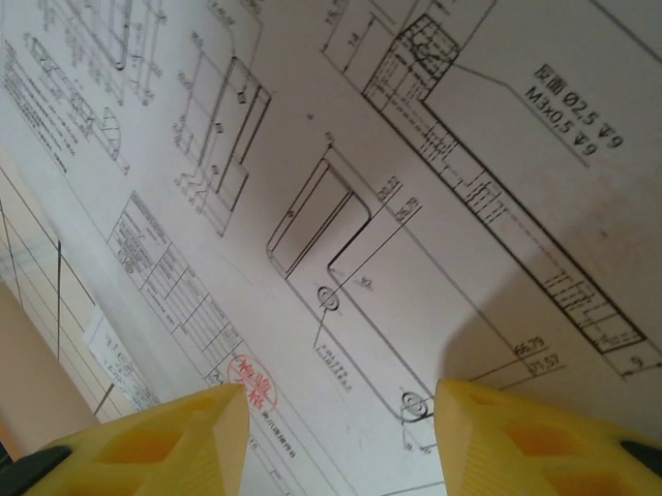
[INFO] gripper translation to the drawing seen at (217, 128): 36 millimeters to the left, then 51 millimeters up, then 56 millimeters forward
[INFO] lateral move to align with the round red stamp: 38 millimeters to the left
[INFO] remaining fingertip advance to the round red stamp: 66 millimeters
